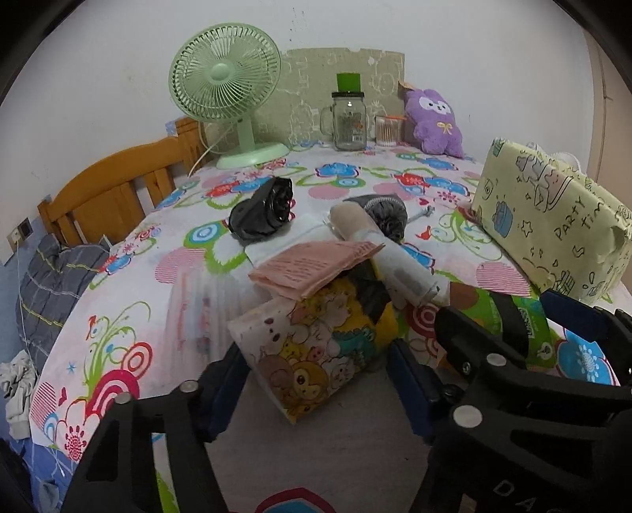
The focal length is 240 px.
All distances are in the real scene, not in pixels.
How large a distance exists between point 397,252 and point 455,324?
0.225 ft

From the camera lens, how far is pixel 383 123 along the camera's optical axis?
49.7 centimetres

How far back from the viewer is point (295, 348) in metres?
0.092

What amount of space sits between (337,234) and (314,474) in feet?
0.490

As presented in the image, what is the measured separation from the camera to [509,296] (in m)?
0.115

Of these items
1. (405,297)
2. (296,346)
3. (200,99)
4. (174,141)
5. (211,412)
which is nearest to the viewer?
(211,412)

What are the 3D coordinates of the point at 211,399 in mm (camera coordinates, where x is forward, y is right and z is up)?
(65, -34, -39)

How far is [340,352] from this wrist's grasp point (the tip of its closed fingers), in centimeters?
3.1

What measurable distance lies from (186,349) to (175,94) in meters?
0.472

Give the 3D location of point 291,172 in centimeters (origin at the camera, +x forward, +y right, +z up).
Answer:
(38.4, -4.6, 17.6)

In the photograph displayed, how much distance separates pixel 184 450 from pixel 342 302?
0.269 ft

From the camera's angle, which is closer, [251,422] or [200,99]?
[251,422]

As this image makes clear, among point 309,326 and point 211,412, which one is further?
point 309,326

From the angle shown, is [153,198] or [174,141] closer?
[174,141]

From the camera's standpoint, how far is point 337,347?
0.102m

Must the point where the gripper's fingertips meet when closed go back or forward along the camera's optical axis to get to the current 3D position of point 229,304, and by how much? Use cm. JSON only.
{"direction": "forward", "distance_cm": 3.3}

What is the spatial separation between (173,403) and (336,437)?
0.073 metres

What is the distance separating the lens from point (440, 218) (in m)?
0.238

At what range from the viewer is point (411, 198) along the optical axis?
27.8 centimetres

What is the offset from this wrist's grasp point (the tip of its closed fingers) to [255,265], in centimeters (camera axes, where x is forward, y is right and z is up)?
(5.3, -4.8, 4.3)

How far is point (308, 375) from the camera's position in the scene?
0.305 ft

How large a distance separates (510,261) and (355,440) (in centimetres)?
20.6

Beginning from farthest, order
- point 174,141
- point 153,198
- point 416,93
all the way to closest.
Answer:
point 153,198, point 174,141, point 416,93

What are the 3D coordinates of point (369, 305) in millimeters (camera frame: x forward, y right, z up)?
(112, 24, -14)

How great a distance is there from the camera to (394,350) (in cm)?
9.9

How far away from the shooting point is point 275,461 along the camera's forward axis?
8.6cm

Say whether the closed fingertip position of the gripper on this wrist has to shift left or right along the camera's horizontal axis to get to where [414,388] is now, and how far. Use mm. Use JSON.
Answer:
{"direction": "right", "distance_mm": 34}
